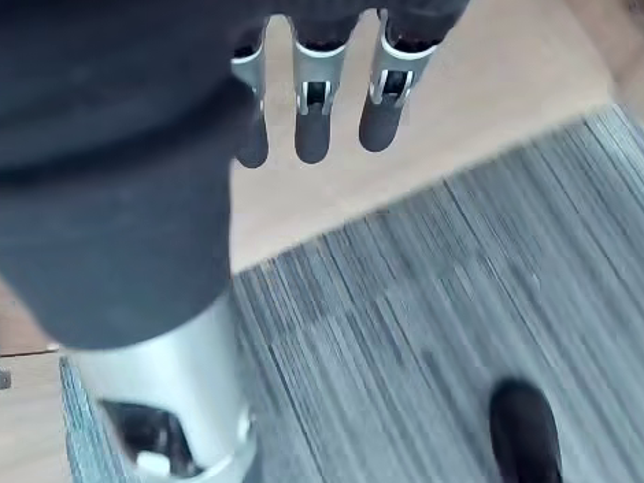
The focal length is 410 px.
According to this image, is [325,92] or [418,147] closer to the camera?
[325,92]

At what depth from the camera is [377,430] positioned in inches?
21.23

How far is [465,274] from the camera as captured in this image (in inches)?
22.07

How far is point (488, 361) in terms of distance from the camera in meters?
0.535

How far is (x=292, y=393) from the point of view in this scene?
1.859 ft

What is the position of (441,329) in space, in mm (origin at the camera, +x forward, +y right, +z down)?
(552, 151, 113)

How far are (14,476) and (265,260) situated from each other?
16.42 inches

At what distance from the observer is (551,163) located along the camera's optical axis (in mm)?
570

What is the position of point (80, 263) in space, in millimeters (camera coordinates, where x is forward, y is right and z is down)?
(63, -39, 4)

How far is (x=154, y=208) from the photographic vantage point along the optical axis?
60mm

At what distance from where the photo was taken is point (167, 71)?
5.0cm

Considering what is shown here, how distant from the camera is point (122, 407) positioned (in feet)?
0.324

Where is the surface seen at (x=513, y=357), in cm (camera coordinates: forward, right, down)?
(53.1, 22.7, 14.1)

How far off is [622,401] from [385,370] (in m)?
0.257

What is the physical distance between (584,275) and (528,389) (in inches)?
5.96

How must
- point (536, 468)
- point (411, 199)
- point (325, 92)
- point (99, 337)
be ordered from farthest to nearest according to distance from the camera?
point (411, 199), point (536, 468), point (325, 92), point (99, 337)

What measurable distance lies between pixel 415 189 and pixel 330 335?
0.233 metres

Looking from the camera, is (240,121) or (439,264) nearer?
(240,121)

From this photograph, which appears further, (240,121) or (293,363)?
(293,363)

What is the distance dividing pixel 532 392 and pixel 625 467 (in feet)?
0.385

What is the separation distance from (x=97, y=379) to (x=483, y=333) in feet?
1.723

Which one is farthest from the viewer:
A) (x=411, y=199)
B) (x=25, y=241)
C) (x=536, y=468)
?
(x=411, y=199)

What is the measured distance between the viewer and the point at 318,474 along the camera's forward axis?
0.540 metres
